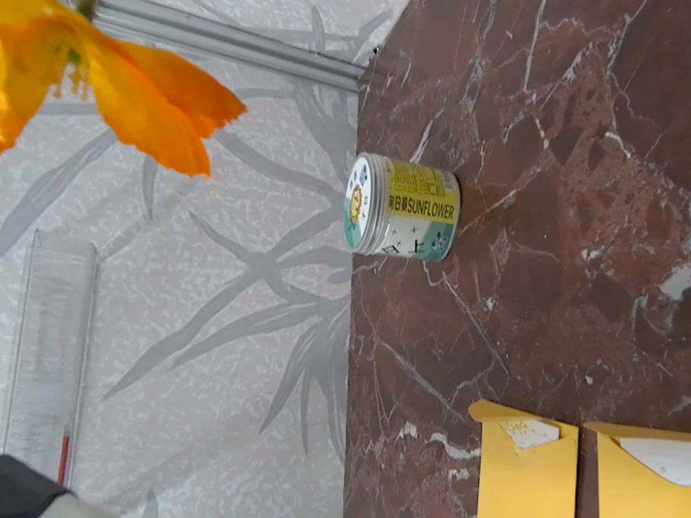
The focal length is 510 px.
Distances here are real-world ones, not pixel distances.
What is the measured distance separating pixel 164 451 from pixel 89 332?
17.1 cm

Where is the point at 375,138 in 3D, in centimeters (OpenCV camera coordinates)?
(4.6, -14.8, 72.1)

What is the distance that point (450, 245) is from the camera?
47.7 cm

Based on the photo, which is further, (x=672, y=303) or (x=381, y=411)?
(x=381, y=411)

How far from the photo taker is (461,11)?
1.675 ft

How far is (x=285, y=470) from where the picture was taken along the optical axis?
2.442ft

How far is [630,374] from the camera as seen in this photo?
0.844ft

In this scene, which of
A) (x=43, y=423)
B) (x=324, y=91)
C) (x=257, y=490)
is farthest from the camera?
(x=324, y=91)

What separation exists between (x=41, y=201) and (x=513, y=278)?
61.7 centimetres

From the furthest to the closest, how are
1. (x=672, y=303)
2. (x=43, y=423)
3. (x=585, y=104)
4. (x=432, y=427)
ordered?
(x=43, y=423), (x=432, y=427), (x=585, y=104), (x=672, y=303)

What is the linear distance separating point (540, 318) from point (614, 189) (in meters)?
0.095

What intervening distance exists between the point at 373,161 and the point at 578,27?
18.7cm

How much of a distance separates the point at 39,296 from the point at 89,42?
645 mm

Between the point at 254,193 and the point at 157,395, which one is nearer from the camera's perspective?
the point at 157,395

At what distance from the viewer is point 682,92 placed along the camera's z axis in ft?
0.822

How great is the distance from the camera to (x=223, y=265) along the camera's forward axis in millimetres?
777

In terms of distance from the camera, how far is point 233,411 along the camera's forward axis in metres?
0.742

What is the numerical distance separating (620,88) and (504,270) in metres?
0.146

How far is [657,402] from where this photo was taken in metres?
0.238

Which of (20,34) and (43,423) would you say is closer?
(20,34)

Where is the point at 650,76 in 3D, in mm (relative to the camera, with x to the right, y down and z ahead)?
(169, -94, 273)

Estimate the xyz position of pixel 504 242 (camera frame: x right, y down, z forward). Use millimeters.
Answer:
(126, -11, 394)

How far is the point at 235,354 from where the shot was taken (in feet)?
2.484
